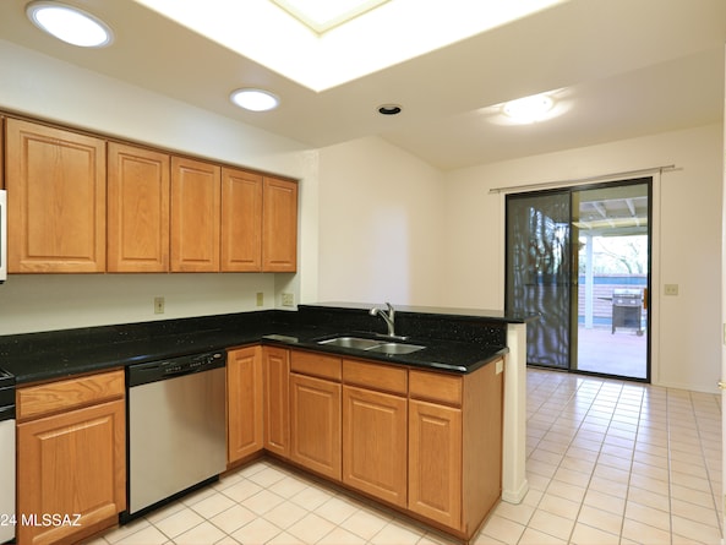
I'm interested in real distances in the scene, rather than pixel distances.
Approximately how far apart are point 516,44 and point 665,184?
365 centimetres

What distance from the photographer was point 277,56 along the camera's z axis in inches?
83.2

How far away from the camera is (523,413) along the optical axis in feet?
7.60

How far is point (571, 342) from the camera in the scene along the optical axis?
5.00 meters

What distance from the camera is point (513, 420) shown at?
2.24 meters

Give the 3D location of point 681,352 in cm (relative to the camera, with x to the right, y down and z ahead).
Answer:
(350, 87, 428)

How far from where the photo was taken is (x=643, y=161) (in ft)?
14.5

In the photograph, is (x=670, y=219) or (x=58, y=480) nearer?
(x=58, y=480)

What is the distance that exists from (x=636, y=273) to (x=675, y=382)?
126cm

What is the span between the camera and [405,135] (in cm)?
443

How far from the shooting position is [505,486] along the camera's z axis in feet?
7.43

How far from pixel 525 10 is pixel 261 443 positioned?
2.84 m

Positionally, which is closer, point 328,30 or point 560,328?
point 328,30

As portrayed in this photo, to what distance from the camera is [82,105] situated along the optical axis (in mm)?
2046

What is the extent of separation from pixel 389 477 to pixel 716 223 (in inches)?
173

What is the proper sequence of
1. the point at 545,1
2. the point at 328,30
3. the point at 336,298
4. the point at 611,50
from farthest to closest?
the point at 336,298 > the point at 328,30 > the point at 611,50 > the point at 545,1

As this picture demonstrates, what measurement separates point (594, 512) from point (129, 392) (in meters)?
2.57

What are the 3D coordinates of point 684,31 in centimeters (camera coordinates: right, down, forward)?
(141, -106, 171)

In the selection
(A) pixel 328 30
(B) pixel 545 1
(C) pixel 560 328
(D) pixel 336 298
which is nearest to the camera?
(B) pixel 545 1

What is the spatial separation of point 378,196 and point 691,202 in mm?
3370

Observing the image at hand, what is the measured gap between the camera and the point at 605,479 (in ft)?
8.17

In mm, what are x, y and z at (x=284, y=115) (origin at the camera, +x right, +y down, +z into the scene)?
(-546, -1092, 2710)
